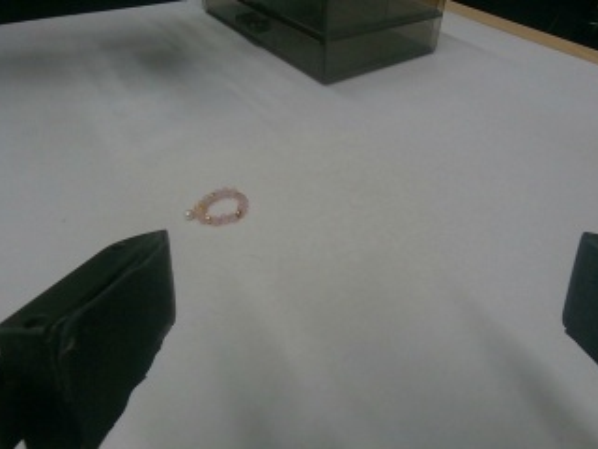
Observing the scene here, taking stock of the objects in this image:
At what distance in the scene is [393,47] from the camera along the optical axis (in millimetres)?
345

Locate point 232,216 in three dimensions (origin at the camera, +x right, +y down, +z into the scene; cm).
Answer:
(-3.5, -0.4, 22.0)

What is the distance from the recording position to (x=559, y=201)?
0.722 ft

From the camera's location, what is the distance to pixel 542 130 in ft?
0.90

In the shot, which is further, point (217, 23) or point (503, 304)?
point (217, 23)

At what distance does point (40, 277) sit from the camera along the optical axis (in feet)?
0.64

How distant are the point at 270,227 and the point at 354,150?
3.37 inches

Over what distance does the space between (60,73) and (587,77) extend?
453mm

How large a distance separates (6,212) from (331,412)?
205 mm

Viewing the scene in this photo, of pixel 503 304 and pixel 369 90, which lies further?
pixel 369 90

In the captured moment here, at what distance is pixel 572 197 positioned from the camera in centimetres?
22.1

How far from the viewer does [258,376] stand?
0.15 meters

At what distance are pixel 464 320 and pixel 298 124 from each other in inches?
6.95

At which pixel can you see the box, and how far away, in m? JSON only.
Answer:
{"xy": [333, 28], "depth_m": 0.301}

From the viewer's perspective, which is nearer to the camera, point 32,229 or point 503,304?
point 503,304

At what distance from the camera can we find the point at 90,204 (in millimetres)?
232

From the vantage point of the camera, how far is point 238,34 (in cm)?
41.4

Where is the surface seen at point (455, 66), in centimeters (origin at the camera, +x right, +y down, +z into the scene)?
(14.0, -14.1, 35.3)

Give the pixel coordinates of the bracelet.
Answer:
[221, 206]
